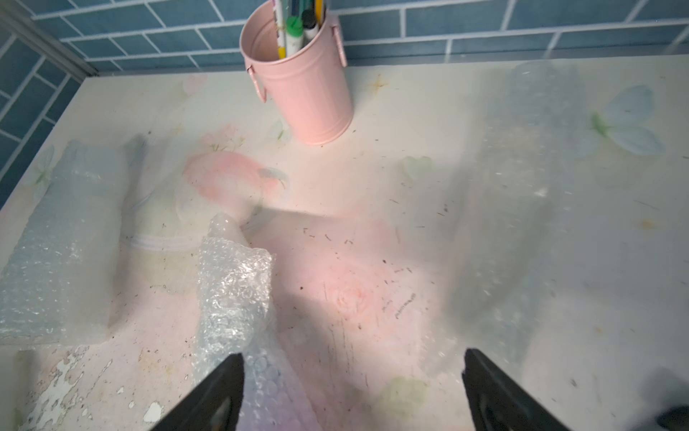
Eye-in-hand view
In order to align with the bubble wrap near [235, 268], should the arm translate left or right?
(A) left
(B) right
(A) left
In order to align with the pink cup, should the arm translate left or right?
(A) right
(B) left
(B) left
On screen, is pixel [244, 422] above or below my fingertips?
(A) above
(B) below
(B) below
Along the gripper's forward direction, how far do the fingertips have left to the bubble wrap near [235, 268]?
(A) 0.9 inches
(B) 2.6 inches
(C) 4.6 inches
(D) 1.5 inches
(C) 4.6 inches
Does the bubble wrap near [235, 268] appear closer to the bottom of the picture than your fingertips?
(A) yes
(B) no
(B) no
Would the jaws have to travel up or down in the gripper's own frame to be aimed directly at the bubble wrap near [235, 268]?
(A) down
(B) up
(A) down
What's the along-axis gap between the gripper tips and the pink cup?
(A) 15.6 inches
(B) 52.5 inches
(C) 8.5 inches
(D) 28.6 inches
(C) 8.5 inches
